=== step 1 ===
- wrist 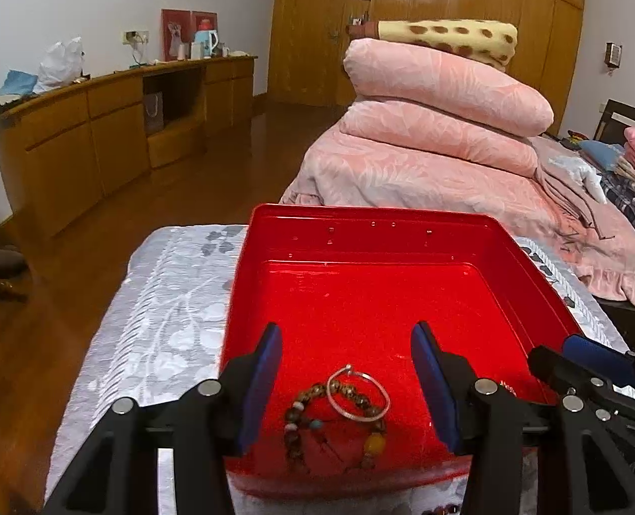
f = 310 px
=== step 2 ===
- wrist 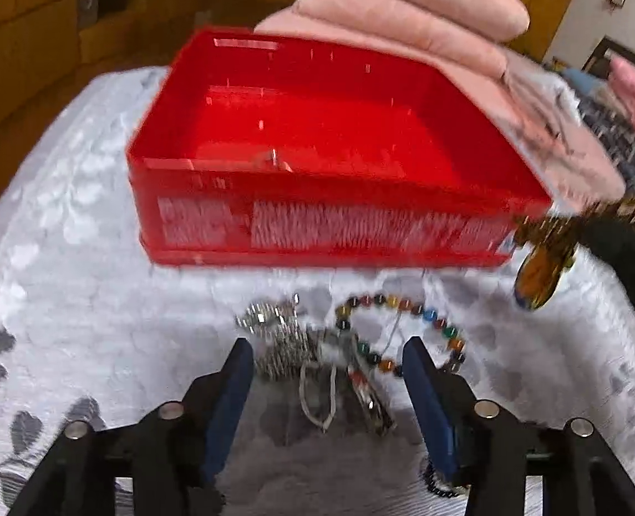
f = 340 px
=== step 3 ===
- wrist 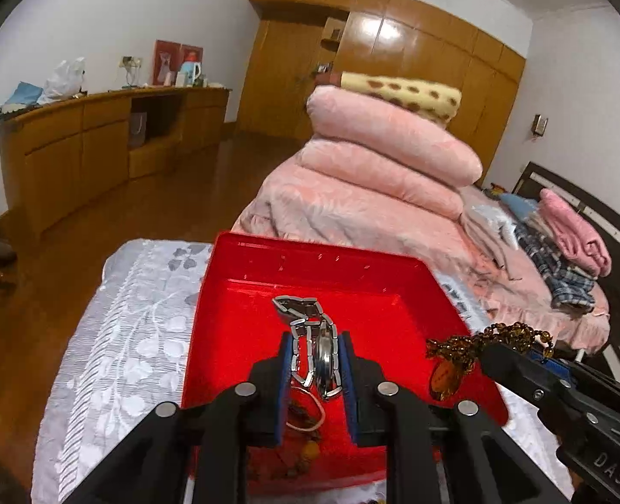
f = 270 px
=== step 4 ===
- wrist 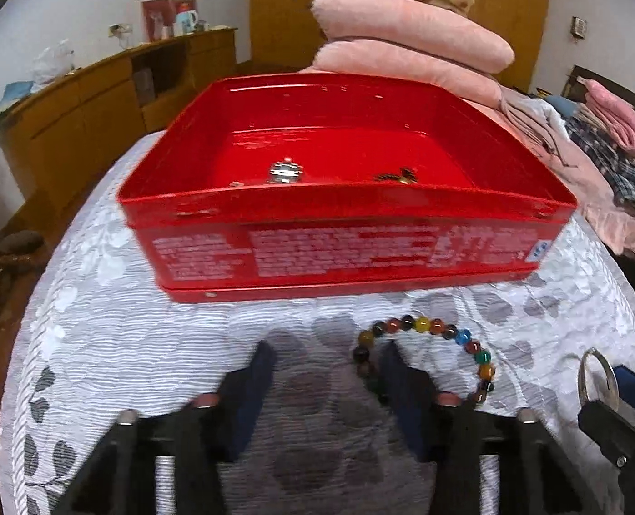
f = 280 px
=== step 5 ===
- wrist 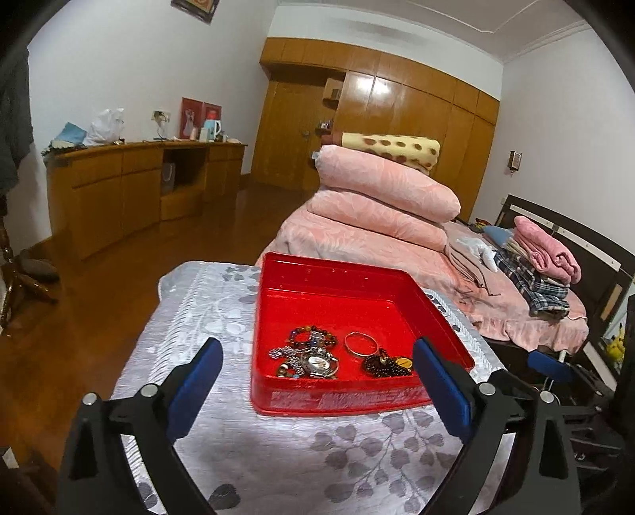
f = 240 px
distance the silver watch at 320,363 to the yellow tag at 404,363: 12 cm
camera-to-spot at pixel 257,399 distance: 19 cm
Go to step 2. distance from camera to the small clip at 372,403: 15 cm
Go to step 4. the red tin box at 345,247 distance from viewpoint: 12 cm
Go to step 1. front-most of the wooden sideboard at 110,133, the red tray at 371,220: The red tray
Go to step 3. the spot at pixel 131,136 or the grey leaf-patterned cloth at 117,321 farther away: The spot at pixel 131,136
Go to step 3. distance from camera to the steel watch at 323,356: 10 cm
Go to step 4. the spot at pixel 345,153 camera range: 25 cm
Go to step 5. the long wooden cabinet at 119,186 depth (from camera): 103 cm
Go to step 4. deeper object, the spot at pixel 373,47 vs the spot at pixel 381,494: The spot at pixel 373,47
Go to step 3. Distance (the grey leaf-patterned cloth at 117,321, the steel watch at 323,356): 22 cm
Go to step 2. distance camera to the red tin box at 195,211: 14 cm
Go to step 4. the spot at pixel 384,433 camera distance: 10 cm
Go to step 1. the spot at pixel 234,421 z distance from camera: 7 cm
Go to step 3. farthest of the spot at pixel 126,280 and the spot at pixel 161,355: The spot at pixel 126,280
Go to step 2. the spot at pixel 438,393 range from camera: 8 cm
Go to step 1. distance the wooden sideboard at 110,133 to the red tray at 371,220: 151 cm
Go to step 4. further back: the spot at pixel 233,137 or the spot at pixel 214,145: The spot at pixel 233,137
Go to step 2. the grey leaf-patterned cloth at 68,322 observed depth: 14 cm
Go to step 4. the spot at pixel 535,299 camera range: 14 cm
